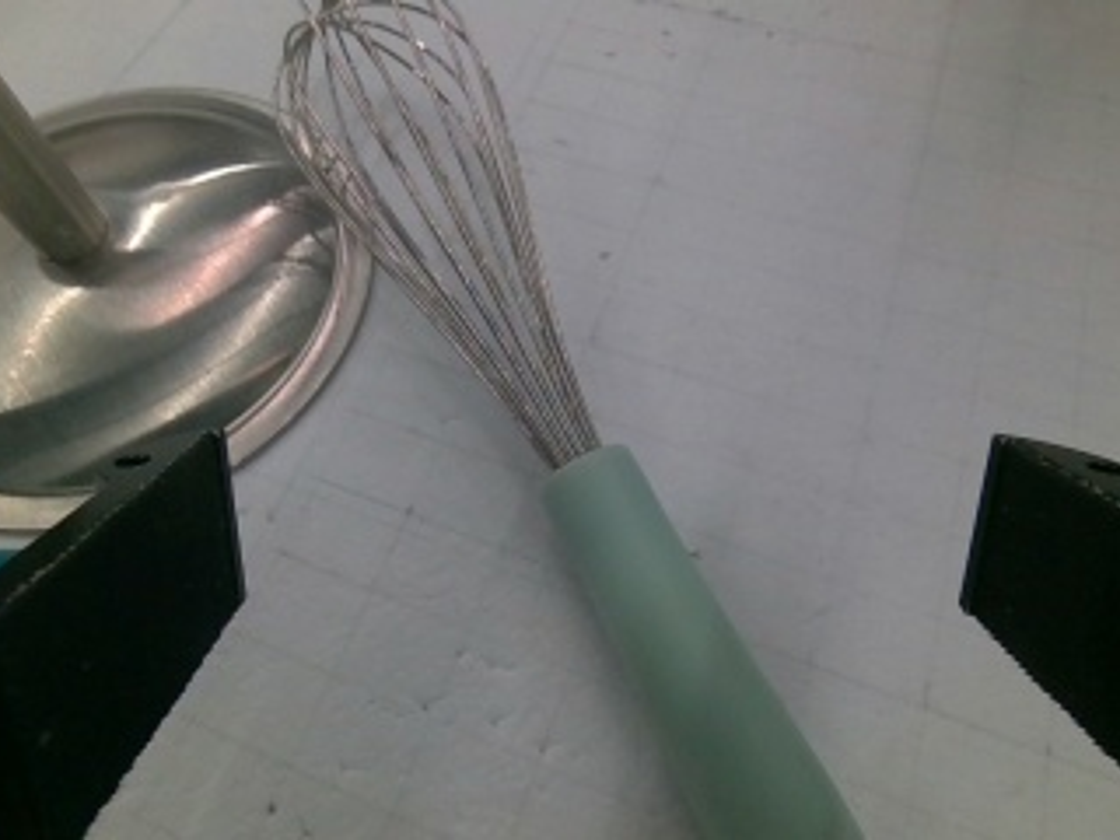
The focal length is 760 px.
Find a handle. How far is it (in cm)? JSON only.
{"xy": [677, 614], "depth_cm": 14.5}
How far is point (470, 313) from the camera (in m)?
0.204
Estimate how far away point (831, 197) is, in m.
0.218
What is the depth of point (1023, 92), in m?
0.235
